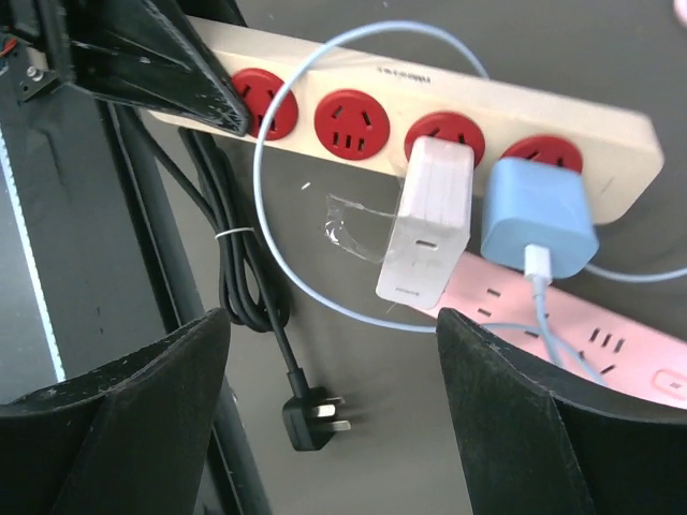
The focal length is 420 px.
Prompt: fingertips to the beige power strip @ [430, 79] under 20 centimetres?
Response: Yes.

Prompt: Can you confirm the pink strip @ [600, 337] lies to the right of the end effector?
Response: Yes.

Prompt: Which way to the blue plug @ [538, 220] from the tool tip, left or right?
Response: Right, judging by the image.

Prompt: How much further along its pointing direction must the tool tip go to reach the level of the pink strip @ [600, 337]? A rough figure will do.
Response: 0.03 metres more.

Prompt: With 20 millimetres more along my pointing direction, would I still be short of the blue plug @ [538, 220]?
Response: Yes.

